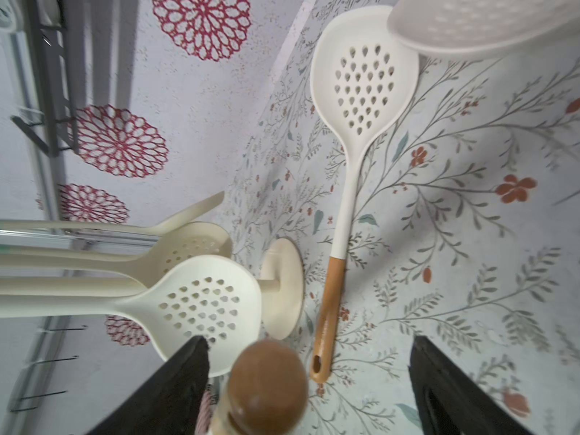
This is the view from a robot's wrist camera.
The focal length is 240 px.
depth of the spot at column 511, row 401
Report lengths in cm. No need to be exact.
That's 13 cm.
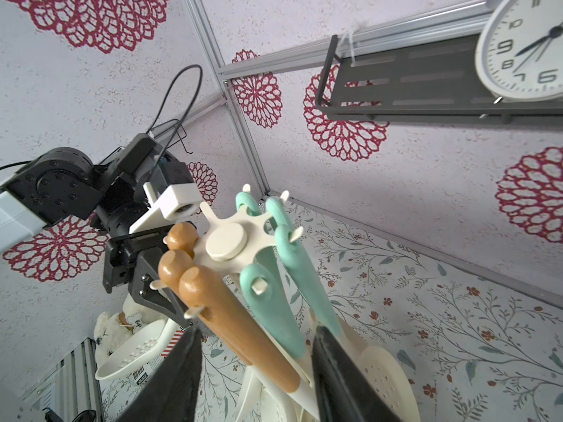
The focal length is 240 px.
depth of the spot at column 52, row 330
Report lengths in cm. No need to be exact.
That's 59 cm.
